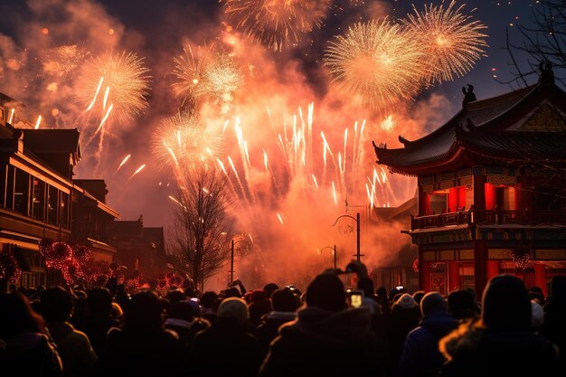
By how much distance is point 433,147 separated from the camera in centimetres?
3631

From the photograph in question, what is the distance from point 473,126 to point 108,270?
74.5ft

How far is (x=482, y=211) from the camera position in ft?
101

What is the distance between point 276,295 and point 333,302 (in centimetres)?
308

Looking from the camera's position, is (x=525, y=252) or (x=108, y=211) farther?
(x=108, y=211)

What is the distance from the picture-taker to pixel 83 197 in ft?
163

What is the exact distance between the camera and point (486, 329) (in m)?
4.18

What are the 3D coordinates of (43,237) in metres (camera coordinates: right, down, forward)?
(-12.86, 2.62, 37.94)

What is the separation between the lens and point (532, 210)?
102 ft

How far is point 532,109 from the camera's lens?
31.5m

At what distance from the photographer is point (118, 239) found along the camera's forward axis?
252 ft

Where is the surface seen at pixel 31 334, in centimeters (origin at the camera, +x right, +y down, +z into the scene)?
(-199, 115, 557)

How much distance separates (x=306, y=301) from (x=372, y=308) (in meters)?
0.60

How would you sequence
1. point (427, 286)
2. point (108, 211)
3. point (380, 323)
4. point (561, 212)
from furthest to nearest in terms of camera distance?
point (108, 211)
point (427, 286)
point (561, 212)
point (380, 323)

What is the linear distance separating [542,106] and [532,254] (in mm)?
6567

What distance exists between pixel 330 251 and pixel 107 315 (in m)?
59.3

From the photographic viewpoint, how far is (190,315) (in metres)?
8.16

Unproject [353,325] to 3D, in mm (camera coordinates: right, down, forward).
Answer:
(470, 921, 4730)

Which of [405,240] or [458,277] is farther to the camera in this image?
[405,240]

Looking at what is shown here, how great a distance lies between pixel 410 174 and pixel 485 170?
5542 mm

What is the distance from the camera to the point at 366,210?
62.1m

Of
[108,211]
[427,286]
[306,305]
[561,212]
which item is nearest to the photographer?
[306,305]

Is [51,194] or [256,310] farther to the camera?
[51,194]
